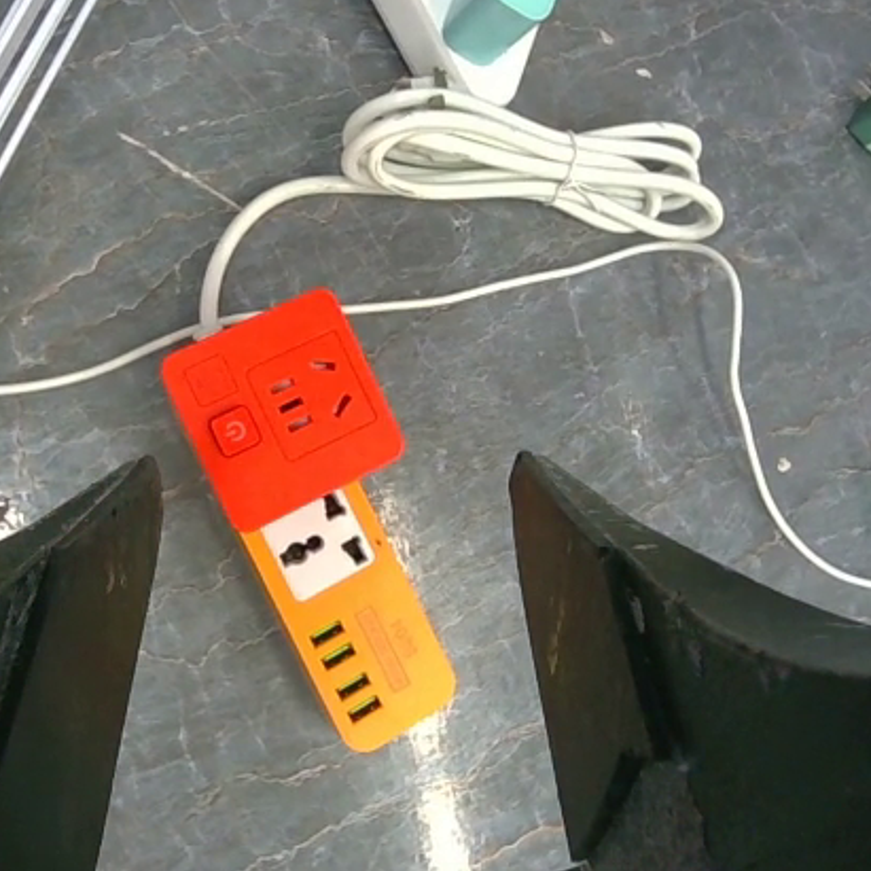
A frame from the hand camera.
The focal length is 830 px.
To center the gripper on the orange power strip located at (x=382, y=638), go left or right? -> right
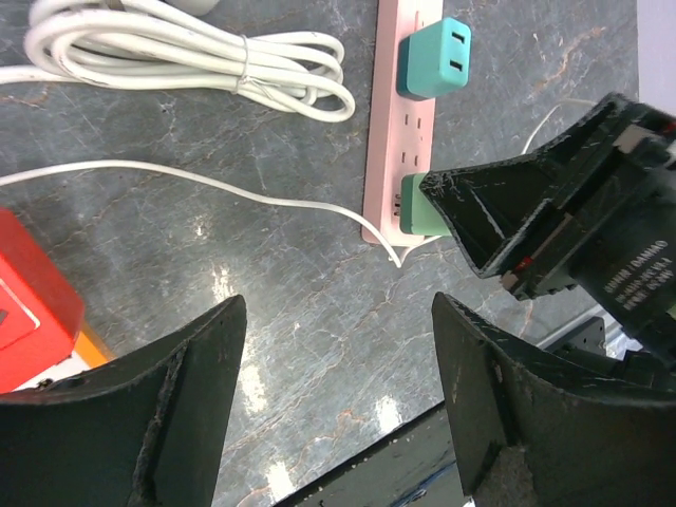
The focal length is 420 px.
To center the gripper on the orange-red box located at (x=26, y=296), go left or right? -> left
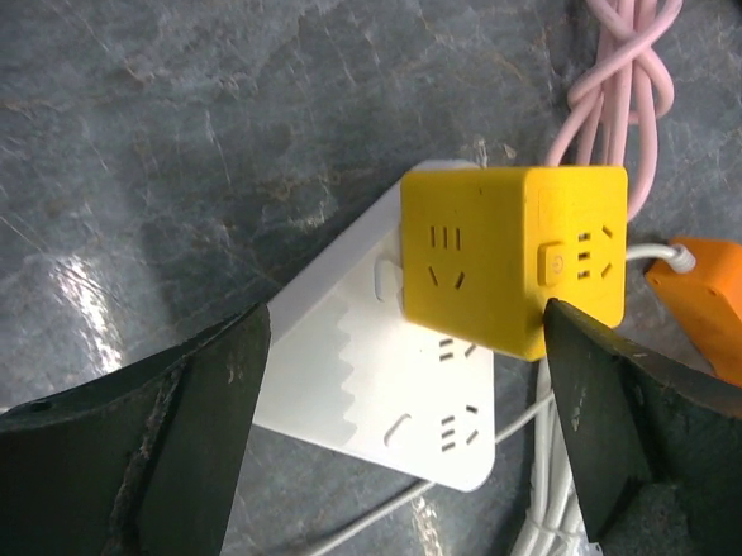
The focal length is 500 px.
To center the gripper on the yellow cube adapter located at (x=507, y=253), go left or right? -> right
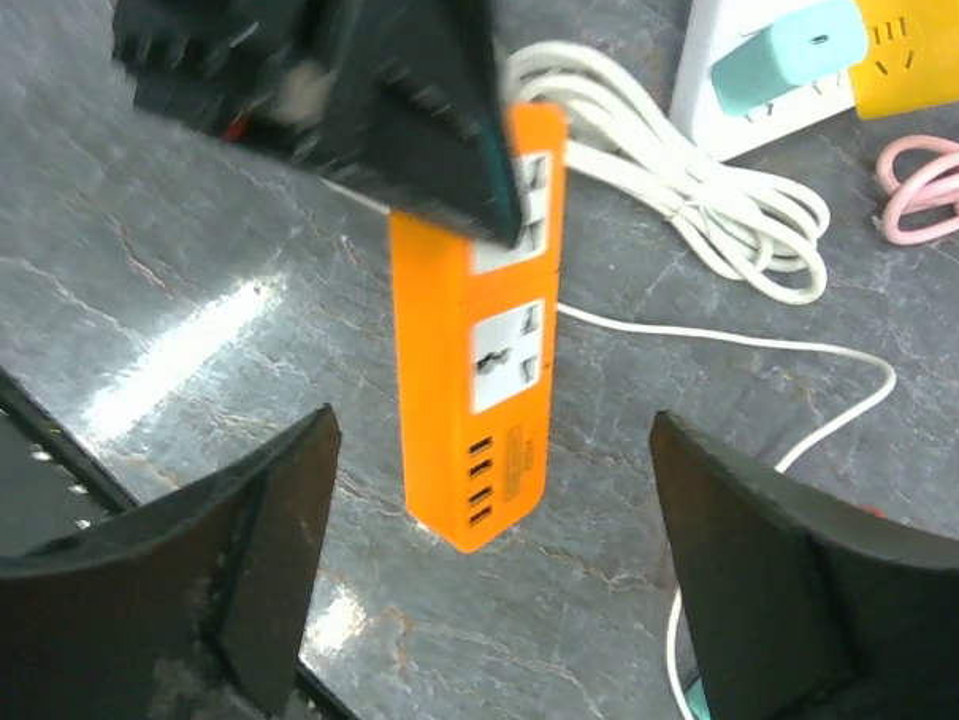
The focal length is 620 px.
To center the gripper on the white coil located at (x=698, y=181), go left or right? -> right
